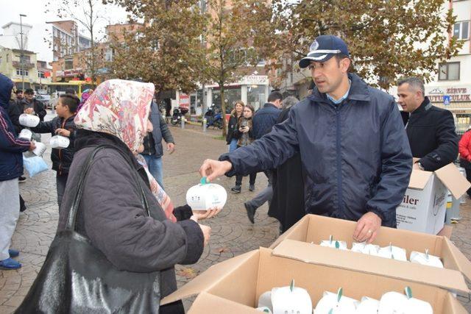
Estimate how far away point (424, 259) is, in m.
1.942
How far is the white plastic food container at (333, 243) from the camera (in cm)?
208.8
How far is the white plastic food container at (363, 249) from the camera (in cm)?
205.3
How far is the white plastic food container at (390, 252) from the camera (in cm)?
199.9
